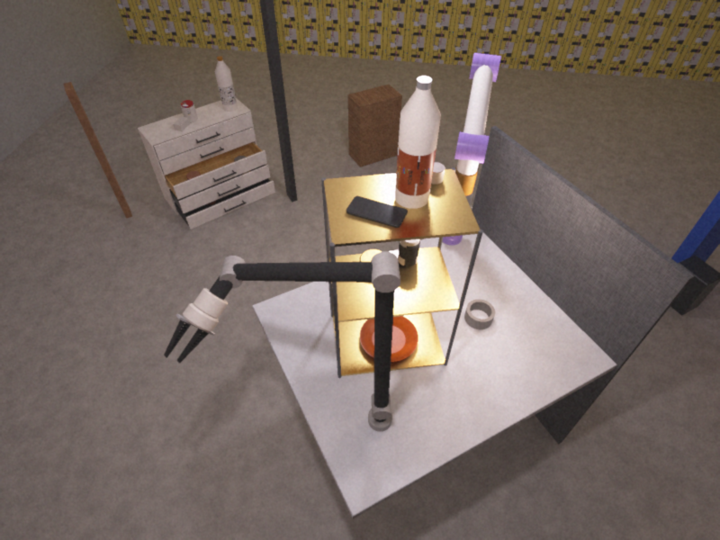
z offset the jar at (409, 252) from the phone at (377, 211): 24 cm.
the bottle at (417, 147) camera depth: 106 cm.
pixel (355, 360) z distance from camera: 159 cm.
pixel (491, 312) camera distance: 167 cm.
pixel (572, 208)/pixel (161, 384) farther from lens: Pixel (161, 384).
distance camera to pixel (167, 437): 208 cm.
